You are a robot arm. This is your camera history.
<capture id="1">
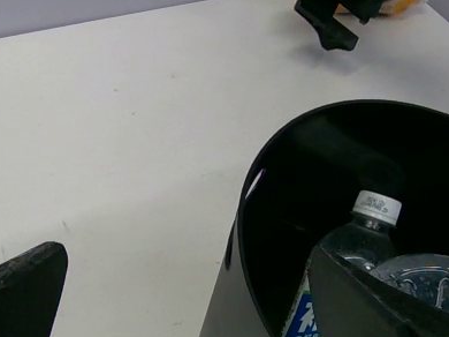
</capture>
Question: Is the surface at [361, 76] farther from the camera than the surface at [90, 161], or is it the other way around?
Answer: the surface at [361, 76]

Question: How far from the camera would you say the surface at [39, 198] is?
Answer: 0.465 m

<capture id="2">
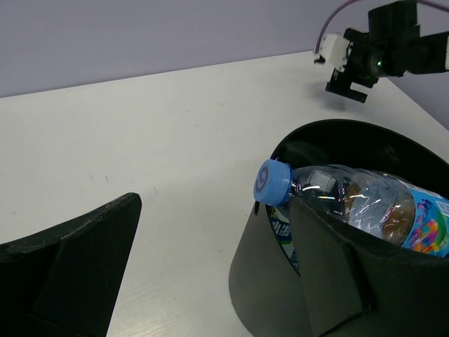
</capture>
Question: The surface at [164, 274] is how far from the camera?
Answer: 0.394 m

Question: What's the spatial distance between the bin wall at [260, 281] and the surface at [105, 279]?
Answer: 0.168 m

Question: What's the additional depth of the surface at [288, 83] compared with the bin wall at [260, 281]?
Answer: 0.464 m

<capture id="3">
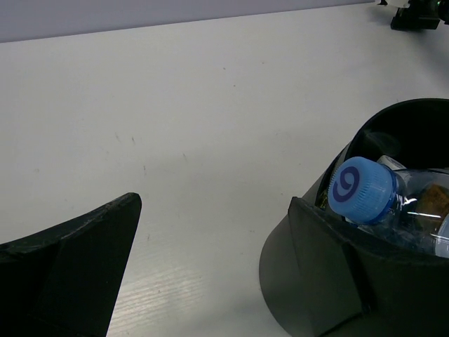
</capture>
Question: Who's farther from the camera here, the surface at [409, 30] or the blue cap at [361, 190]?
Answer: the surface at [409, 30]

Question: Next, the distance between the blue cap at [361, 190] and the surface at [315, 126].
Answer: 0.388 m

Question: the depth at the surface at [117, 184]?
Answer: 0.398 m

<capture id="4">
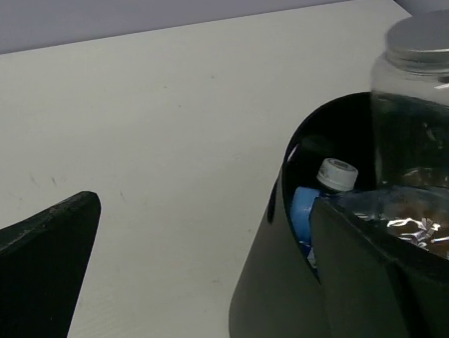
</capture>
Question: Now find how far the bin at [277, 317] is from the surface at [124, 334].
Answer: 0.195 m

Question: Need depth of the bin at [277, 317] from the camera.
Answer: 0.258 m

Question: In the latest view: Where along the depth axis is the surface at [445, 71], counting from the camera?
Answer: 0.195 m

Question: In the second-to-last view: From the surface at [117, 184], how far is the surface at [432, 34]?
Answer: 0.793 m

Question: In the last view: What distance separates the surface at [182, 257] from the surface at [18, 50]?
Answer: 0.430 m

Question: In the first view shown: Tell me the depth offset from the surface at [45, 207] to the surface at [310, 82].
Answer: 0.201 m

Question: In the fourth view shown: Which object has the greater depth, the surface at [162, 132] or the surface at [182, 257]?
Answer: the surface at [162, 132]

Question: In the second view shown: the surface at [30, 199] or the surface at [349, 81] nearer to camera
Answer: the surface at [30, 199]

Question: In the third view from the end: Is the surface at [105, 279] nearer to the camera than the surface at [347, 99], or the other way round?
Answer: the surface at [105, 279]

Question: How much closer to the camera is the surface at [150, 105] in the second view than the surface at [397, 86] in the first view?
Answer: 0.099 m

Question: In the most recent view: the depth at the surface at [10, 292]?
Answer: 0.087 m

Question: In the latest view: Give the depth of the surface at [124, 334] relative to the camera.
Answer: 0.385 m

